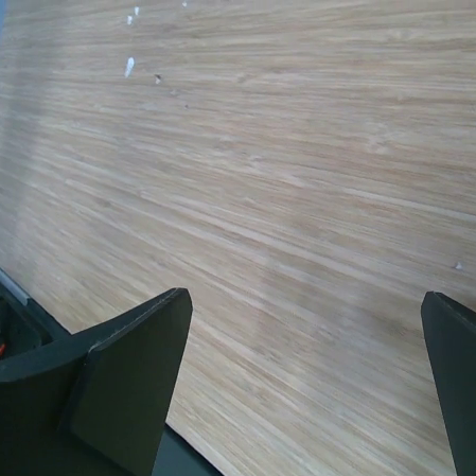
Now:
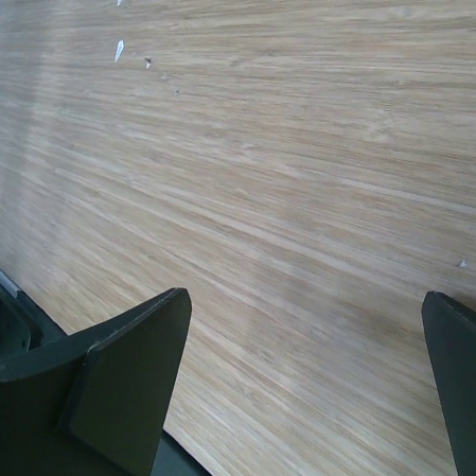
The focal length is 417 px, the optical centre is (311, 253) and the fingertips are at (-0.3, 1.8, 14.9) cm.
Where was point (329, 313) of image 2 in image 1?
[333, 314]
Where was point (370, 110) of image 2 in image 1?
[371, 124]
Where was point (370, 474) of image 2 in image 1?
[375, 467]
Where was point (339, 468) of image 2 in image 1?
[345, 461]
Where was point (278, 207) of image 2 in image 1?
[284, 215]
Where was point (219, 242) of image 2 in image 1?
[228, 249]
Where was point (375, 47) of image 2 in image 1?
[375, 65]
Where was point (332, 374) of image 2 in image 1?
[337, 373]
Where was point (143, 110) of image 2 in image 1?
[153, 124]
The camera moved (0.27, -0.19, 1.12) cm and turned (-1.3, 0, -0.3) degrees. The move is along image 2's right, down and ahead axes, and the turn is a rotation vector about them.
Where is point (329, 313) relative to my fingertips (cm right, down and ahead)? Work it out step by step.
In image 1: (333, 314)
Lens distortion: small
Corrected for the turn = (333, 314) rotated by (1.3, 0, 0.3) degrees = (333, 304)
Parallax in y = 304 - 313 = -9 px, too small to triangulate
Depth by eye: about 18.1 cm
Right of the camera = (x - centre x) * depth / focal length = (329 - 311) * 18.1 / 417 = 0.8 cm
Down from the camera = (y - centre y) * depth / focal length = (313 - 253) * 18.1 / 417 = 2.6 cm
From the fingertips = (right, down, depth) - fingertips = (0.8, 2.6, 18.1) - (-0.3, 1.8, 14.9) = (1.1, 0.8, 3.2) cm
Between the fingers? no
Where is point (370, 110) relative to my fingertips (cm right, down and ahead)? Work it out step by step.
In image 1: (371, 124)
Lens distortion: small
Corrected for the turn = (371, 124) rotated by (1.3, 0, 0.3) degrees = (372, 114)
Parallax in y = 114 - 110 = 4 px, too small to triangulate
Depth by eye: about 17.7 cm
Right of the camera = (x - centre x) * depth / focal length = (370 - 311) * 17.7 / 417 = 2.5 cm
Down from the camera = (y - centre y) * depth / focal length = (110 - 253) * 17.7 / 417 = -6.1 cm
From the fingertips = (right, down, depth) - fingertips = (2.5, -6.1, 17.7) - (-0.3, 1.8, 14.9) = (2.8, -7.9, 2.8) cm
Between the fingers? no
